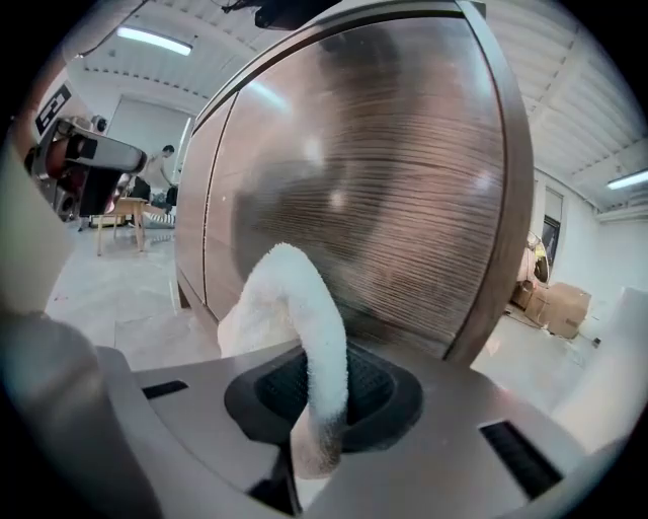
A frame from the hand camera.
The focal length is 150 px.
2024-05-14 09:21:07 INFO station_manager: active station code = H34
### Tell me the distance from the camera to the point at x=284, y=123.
The depth is 0.154 metres.

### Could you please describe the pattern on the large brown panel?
It has a streaky wood-grain pattern.

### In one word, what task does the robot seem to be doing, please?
Wiping

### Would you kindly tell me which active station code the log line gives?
The active station code is H34.

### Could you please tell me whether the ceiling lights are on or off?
They are on

